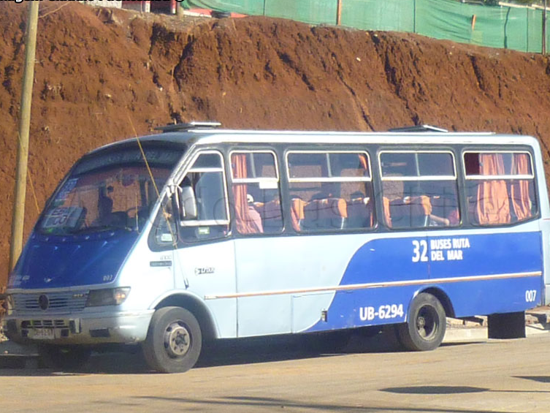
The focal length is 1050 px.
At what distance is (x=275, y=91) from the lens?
29024mm

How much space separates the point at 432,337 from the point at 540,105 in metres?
22.7

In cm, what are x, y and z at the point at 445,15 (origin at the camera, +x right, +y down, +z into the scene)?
(556, -620, 3413)

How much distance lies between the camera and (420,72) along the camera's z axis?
33.1 m

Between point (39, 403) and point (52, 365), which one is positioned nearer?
point (39, 403)

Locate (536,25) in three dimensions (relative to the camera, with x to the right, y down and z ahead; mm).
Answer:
(9177, -6357, 36844)

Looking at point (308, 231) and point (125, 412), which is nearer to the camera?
point (125, 412)

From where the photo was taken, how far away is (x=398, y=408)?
8.76 meters

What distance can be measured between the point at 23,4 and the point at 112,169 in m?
15.0

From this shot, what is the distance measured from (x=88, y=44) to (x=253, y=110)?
182 inches

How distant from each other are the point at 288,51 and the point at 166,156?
1854cm

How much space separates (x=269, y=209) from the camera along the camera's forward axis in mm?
12992

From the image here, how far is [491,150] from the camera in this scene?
15.6 meters

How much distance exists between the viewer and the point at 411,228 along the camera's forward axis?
47.4 ft

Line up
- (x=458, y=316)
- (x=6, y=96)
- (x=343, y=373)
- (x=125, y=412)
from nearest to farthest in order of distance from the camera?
(x=125, y=412)
(x=343, y=373)
(x=458, y=316)
(x=6, y=96)

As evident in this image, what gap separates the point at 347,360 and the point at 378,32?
2073cm

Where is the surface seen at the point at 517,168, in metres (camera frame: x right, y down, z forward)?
(3.66, -0.57, 15.86)

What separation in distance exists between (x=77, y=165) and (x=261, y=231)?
244cm

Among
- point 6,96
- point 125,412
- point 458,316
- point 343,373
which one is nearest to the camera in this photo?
point 125,412

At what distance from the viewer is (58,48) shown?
25875 mm

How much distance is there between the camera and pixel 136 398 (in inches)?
374

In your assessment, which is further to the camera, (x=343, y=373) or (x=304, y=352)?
(x=304, y=352)

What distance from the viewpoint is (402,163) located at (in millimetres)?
14550
